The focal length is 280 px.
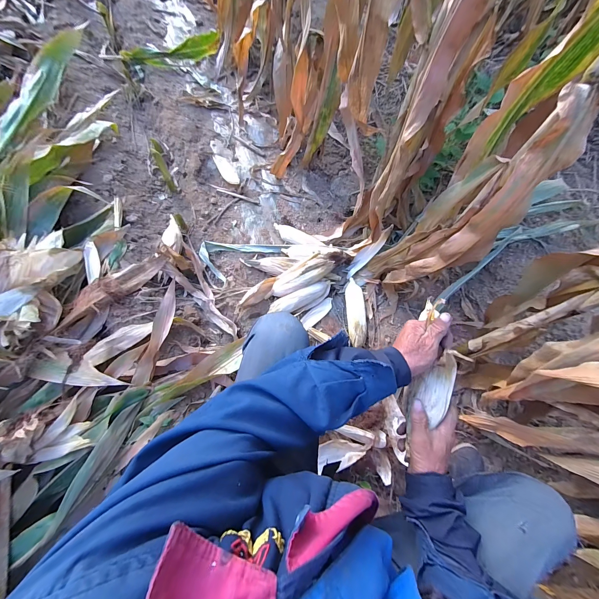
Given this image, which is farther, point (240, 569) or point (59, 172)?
point (59, 172)

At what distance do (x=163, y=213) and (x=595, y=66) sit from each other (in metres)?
1.329

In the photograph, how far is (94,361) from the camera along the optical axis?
80.2 centimetres

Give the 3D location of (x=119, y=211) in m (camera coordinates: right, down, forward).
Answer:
(-0.687, -0.335, 1.069)

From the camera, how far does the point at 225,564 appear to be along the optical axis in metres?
0.152

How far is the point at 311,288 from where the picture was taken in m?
1.019

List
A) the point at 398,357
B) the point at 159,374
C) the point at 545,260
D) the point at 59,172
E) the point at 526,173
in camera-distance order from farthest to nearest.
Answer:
the point at 59,172, the point at 159,374, the point at 545,260, the point at 526,173, the point at 398,357

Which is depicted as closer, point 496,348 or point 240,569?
point 240,569

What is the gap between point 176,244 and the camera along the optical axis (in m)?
1.071

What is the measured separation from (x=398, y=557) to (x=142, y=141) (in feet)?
5.964

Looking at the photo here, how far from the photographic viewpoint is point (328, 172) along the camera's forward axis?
133.3 centimetres

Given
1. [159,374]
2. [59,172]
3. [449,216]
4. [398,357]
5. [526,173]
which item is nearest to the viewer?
[398,357]

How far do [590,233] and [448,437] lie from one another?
1152 mm

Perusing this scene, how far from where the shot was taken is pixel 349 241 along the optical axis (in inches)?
44.70

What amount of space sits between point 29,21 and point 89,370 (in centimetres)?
227.8

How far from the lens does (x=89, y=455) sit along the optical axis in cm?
70.5

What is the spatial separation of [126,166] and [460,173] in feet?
4.375

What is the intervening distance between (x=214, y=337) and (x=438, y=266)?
2.487ft

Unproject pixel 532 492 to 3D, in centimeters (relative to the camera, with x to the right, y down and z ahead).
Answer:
(36.5, 30.2, 43.9)

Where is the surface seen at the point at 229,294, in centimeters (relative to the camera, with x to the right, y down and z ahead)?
(-25.5, -1.7, 102.5)

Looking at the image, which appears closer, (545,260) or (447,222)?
(545,260)

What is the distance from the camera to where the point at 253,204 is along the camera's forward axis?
4.159 feet

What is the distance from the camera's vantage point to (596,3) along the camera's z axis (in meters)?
0.390
